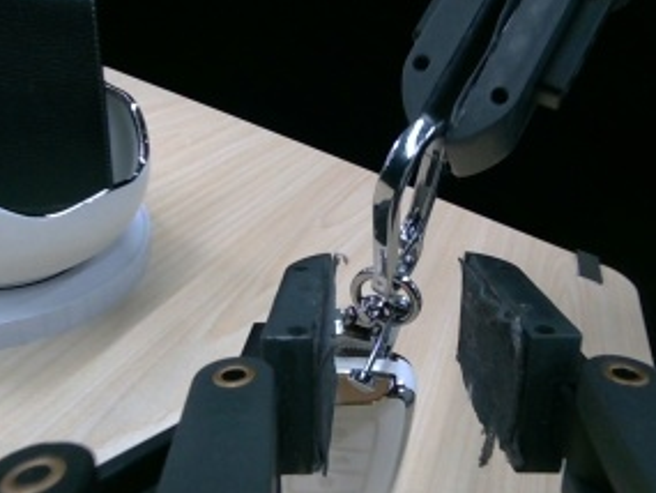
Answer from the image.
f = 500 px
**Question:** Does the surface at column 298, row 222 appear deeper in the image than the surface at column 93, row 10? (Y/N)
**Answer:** Y

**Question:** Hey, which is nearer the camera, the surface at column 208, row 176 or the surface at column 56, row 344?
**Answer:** I'd say the surface at column 56, row 344.

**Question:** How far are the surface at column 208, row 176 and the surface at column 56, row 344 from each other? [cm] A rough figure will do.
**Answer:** My estimate is 19 cm.

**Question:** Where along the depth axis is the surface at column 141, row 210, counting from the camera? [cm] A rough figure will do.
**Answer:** Somewhere near 32 cm.

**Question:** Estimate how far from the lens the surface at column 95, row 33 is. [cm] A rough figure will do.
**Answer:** The camera is 24 cm from the surface at column 95, row 33.

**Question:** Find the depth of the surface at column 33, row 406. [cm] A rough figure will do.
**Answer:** 21 cm, roughly.

